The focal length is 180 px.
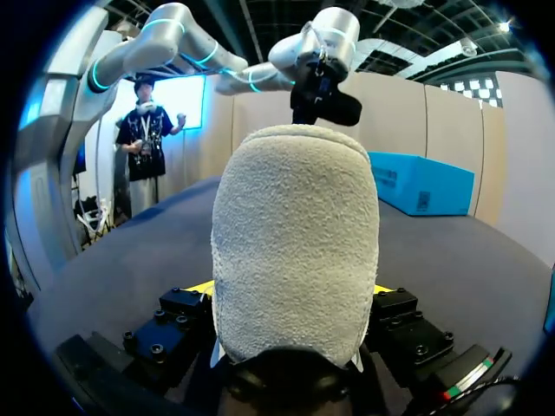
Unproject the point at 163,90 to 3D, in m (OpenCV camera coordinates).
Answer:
(-1.386, -1.347, 1.295)

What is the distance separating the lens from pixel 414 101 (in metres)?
1.328

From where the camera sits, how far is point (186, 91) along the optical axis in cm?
141.7

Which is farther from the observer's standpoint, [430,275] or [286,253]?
[430,275]

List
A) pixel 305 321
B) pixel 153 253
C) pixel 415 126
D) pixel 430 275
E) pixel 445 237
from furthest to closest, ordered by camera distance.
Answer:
pixel 415 126, pixel 445 237, pixel 153 253, pixel 430 275, pixel 305 321

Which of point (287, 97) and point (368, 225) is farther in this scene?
point (287, 97)

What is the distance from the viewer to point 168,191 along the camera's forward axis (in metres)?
1.681

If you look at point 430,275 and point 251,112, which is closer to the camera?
point 430,275

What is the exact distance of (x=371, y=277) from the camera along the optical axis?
0.063 meters

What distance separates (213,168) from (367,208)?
2.019 m

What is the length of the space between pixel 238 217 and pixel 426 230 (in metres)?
0.364

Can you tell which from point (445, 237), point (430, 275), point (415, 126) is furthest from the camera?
point (415, 126)

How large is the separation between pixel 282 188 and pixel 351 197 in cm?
2.5

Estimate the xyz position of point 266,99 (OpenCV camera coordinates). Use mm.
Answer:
(-225, -1108, 1516)

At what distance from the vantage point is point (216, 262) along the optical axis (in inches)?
2.59

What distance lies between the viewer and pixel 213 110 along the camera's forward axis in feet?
5.330

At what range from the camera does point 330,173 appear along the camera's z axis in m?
0.061

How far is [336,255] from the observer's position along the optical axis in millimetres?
59

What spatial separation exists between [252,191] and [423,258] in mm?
249

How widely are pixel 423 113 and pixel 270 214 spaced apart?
7.193 ft

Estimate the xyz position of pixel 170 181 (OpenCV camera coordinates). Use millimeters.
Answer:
(-1308, -348, 1672)

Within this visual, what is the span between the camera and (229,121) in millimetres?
1714

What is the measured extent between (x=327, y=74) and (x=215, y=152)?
1853 millimetres
